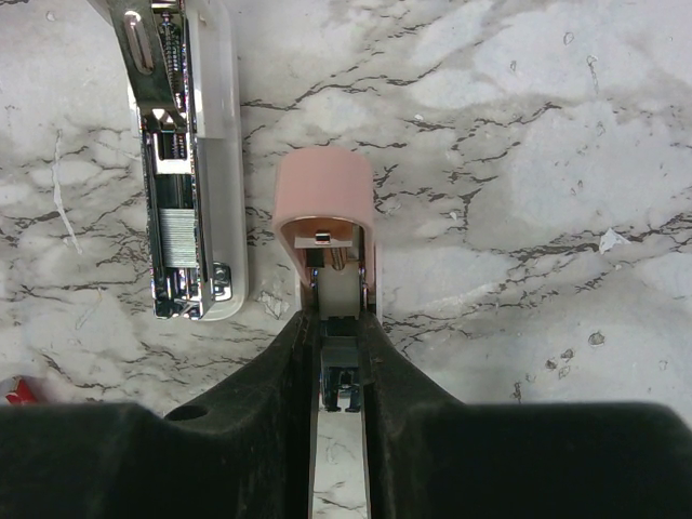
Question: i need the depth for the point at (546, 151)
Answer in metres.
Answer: approximately 0.157 m

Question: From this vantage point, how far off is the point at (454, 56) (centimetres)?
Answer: approximately 15.0 cm

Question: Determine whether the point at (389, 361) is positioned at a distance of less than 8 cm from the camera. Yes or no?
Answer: no

